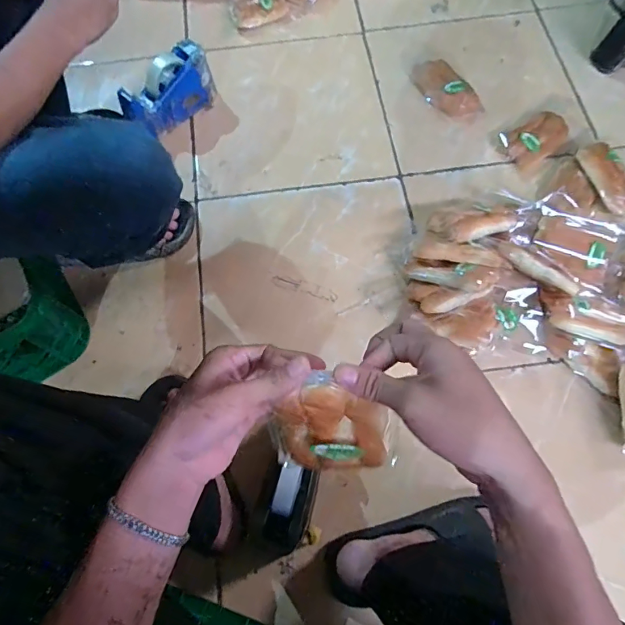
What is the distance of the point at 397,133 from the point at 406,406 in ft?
2.514

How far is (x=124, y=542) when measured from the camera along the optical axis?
0.295 metres

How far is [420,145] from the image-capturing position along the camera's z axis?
0.916m

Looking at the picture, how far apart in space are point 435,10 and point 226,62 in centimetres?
50.1

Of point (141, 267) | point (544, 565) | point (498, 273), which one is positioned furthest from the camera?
point (141, 267)

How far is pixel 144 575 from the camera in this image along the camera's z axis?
30.1 centimetres

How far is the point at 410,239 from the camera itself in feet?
2.720

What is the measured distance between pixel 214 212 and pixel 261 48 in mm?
449

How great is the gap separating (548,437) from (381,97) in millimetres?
722

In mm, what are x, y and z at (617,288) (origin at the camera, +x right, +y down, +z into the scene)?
(517, -42, 799)

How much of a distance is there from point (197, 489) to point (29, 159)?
0.499 m

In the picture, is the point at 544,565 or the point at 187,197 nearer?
the point at 544,565

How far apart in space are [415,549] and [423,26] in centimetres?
106.4

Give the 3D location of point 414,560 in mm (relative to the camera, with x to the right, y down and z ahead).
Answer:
(122, 300, 547)

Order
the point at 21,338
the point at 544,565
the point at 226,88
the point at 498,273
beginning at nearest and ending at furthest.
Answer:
the point at 544,565
the point at 21,338
the point at 498,273
the point at 226,88

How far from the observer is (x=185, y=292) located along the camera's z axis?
2.576 ft

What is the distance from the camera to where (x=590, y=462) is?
0.705 m

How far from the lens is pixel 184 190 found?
856 mm

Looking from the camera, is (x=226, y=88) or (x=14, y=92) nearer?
(x=14, y=92)

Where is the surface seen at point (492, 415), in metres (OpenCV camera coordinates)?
(0.114, 0.066, 0.293)

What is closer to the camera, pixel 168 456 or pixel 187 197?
pixel 168 456

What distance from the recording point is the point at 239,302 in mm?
788

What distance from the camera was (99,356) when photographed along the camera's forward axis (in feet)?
2.400
